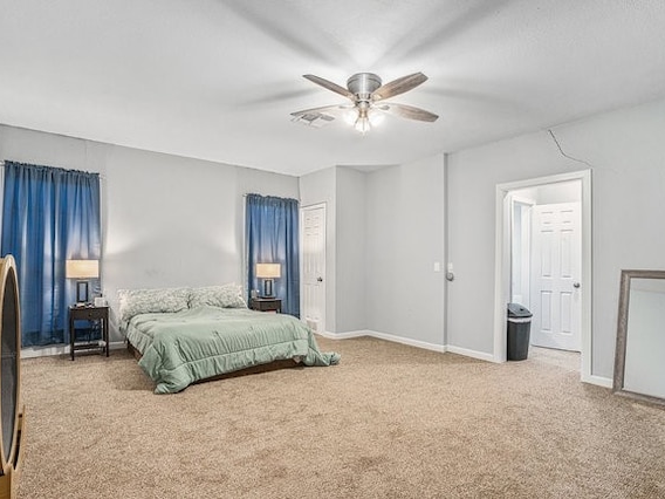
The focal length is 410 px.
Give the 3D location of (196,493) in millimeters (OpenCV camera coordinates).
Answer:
(-666, 1191, 2005)

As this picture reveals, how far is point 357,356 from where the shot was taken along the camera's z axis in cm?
486

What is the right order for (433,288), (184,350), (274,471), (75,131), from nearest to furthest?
(274,471)
(184,350)
(75,131)
(433,288)

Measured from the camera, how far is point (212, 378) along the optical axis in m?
3.80

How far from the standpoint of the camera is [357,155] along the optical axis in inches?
216

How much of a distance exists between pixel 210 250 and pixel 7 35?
140 inches

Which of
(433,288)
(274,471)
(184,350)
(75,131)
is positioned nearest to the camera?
(274,471)

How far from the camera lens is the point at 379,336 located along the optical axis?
6113 millimetres

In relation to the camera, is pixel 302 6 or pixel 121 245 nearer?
pixel 302 6

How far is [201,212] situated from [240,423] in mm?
3631

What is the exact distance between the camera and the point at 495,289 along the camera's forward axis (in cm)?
477

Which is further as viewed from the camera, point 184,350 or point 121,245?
point 121,245

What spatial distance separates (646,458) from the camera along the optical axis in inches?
96.7

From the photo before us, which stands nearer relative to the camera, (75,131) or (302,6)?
(302,6)

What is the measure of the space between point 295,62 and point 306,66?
0.09 meters

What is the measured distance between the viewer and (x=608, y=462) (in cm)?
240

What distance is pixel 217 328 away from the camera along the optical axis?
3891mm

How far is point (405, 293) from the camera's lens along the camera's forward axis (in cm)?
579

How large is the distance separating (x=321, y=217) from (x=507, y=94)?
341 centimetres

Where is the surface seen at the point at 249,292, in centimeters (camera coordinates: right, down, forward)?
(-123, 64, 612)

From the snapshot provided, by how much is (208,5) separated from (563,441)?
11.0 feet

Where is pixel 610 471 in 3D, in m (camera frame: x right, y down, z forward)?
(1.51, 1.21, 2.30)

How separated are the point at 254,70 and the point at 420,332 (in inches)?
153
